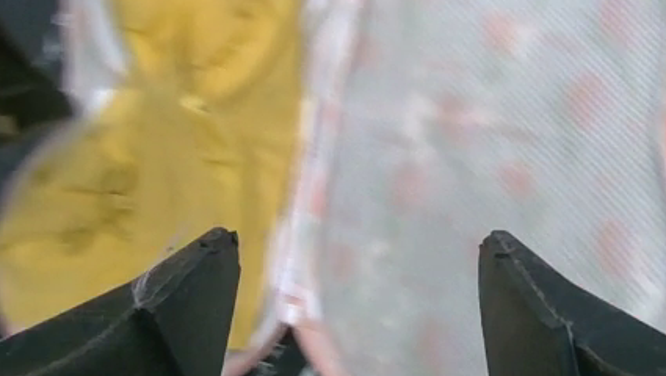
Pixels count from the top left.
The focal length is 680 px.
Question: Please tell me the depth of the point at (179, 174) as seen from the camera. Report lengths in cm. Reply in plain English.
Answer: Looking through the camera, the point at (179, 174) is about 35.9 centimetres away.

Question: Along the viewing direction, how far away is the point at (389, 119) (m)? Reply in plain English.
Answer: The point at (389, 119) lies at roughly 0.368 metres from the camera.

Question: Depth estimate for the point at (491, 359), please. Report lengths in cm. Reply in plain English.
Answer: Measured from the camera, the point at (491, 359) is 13.0 centimetres away.

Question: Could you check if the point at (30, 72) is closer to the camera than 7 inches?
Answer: No.

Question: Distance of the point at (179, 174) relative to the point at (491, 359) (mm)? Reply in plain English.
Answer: The point at (491, 359) and the point at (179, 174) are 256 millimetres apart.

